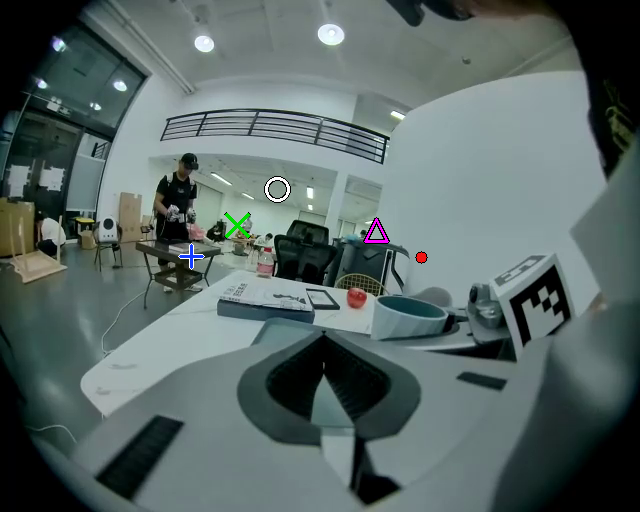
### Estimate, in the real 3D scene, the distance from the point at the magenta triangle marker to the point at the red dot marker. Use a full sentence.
The real-world distance between the point at the magenta triangle marker and the point at the red dot marker is approximately 1.36m.

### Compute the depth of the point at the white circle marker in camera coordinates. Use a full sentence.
The image puts the point at the white circle marker at a depth of 4.71m.

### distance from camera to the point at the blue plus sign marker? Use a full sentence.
The range from the camera to the point at the blue plus sign marker is 0.98m.

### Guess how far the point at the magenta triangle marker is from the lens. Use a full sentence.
The point at the magenta triangle marker sits 2.72m from the camera.

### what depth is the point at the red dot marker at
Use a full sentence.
The distance from the camera to the point at the red dot marker is 1.46m.

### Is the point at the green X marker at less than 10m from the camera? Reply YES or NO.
YES.

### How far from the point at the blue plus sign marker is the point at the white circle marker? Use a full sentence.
The distance from the point at the white circle marker to the point at the blue plus sign marker is 4.39m.

